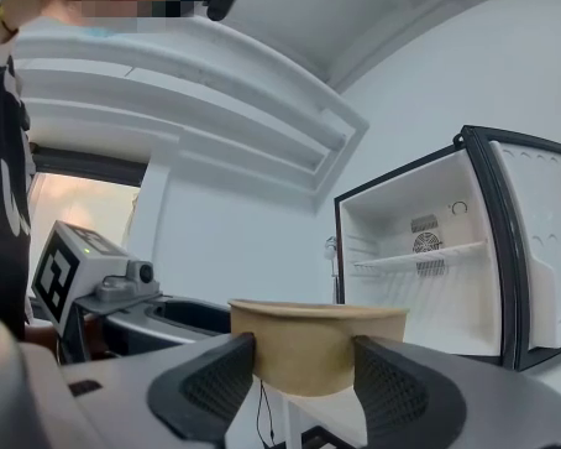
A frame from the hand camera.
Is the point at column 299, row 188 or the point at column 182, row 150 the nearer one?
(a) the point at column 299, row 188
(b) the point at column 182, row 150

b

i need the depth for the point at column 142, row 298
(a) 0.150 m
(b) 0.030 m
(c) 0.088 m
(d) 0.052 m

a

the depth at the point at column 181, row 290?
(a) 0.349 m
(b) 0.760 m
(c) 0.515 m

b

What's the camera's distance to the point at column 402, row 260?
(a) 0.956 m
(b) 0.317 m
(c) 0.458 m
(d) 0.662 m

c

